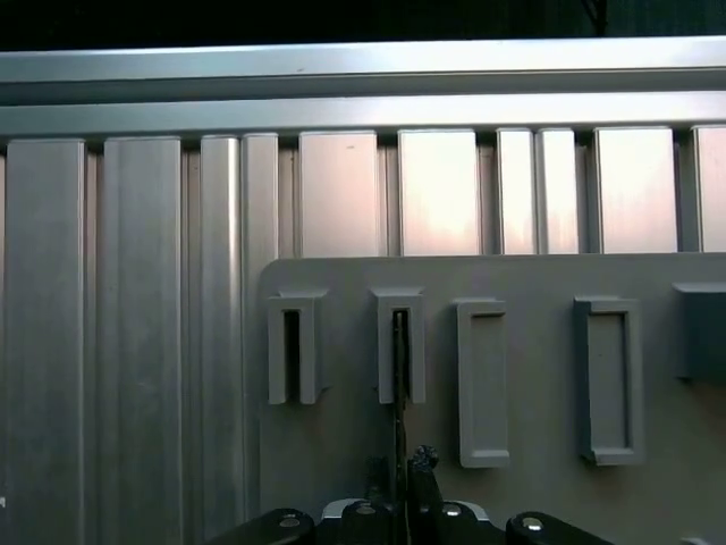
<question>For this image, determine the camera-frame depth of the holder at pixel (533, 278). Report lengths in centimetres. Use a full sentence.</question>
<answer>From where the picture was taken, the holder at pixel (533, 278) is about 17.1 centimetres away.</answer>
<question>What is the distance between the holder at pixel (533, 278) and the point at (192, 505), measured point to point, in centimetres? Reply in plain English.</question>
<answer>Straight-line distance, the holder at pixel (533, 278) to the point at (192, 505): 15.9 centimetres.</answer>
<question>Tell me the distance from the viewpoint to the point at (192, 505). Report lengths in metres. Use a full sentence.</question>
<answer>The point at (192, 505) lies at roughly 0.174 metres from the camera.</answer>
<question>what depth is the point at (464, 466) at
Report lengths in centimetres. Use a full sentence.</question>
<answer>Along the camera's viewing axis, the point at (464, 466) is 15.8 centimetres out.</answer>
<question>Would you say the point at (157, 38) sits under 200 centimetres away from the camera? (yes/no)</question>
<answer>yes</answer>
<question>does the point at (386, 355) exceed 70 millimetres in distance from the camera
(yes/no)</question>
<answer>yes</answer>
